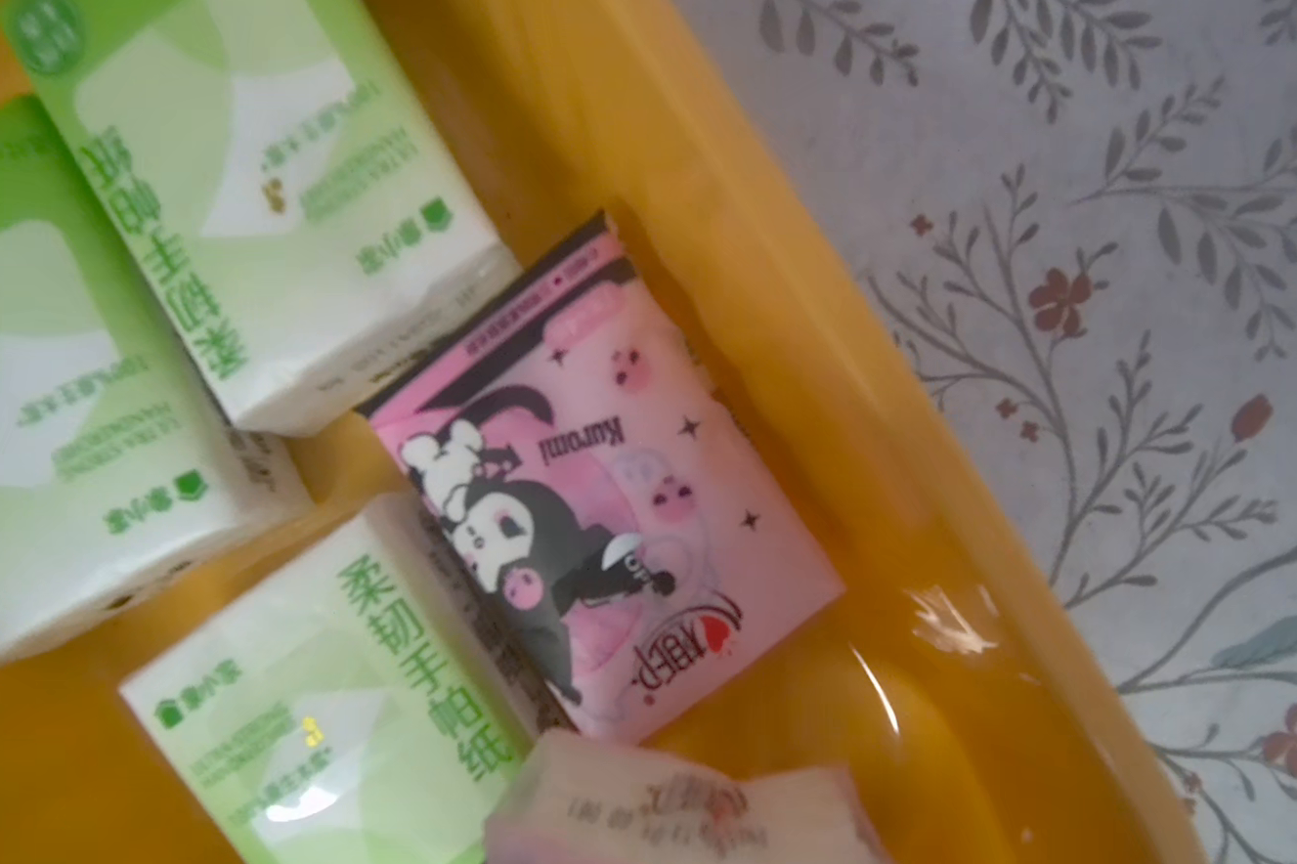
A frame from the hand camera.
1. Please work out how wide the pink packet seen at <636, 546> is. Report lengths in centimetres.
5.0 centimetres or so.
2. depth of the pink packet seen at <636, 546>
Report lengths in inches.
Looks like 4.3 inches.
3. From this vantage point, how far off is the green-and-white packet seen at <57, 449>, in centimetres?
That's 10.5 centimetres.
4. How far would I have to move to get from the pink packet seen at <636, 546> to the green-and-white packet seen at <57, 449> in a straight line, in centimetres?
approx 9.4 centimetres
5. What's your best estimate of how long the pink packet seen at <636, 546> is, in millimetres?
close to 70 millimetres
